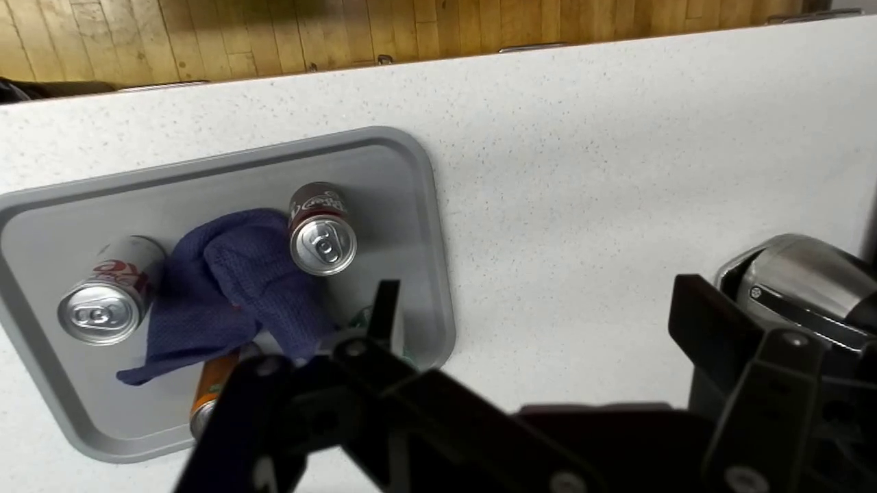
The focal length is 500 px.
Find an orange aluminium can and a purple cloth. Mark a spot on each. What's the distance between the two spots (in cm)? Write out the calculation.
Orange aluminium can: at (217, 368), depth ≈ 47.9 cm
Purple cloth: at (236, 289), depth ≈ 44.3 cm
Offset across the image ≈ 8.6 cm
Depth offset = 47.9 − 44.3 = 3.6 cm
Straight-line distance = √(offset across the image² + depth offset²) = √(8.6² + 3.6²) = 9.3 cm
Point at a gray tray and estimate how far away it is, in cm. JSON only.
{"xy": [123, 422], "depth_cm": 53.1}
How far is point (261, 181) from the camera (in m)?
0.482
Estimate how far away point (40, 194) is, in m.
0.423
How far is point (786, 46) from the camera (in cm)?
59.3
